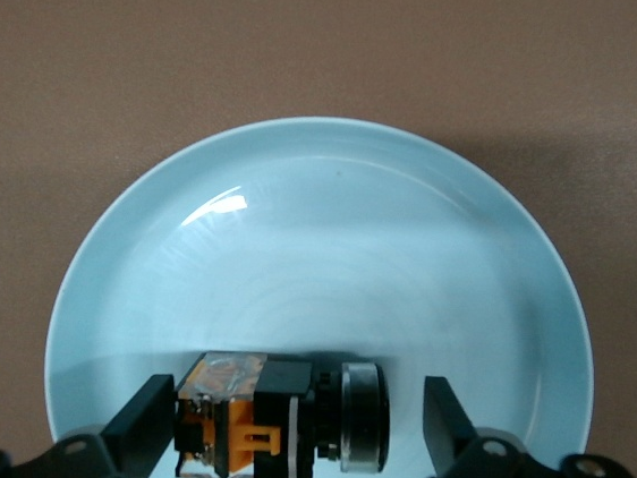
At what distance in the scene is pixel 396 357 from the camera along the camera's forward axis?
159 mm

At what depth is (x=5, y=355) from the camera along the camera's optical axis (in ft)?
0.561

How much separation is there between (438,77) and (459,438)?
116mm

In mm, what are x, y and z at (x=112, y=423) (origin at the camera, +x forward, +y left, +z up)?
(120, 56, -50)

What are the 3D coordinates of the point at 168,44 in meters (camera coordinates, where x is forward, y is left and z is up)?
(0.155, 0.053, 0.069)

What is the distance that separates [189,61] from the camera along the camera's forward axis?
155 millimetres

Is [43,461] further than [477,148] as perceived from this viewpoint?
No

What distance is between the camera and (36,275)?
0.167 m

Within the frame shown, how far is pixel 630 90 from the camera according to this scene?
0.150 m

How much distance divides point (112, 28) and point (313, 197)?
93mm

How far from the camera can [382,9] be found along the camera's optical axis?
5.93 inches

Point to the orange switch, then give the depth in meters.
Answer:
[282, 419], 0.133 meters

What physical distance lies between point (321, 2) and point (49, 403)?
166 mm

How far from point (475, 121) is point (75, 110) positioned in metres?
0.144

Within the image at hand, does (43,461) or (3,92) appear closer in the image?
(43,461)

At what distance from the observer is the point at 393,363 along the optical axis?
0.159 metres

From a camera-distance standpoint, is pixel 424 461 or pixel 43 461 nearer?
pixel 43 461

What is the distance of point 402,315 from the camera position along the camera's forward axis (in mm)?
156
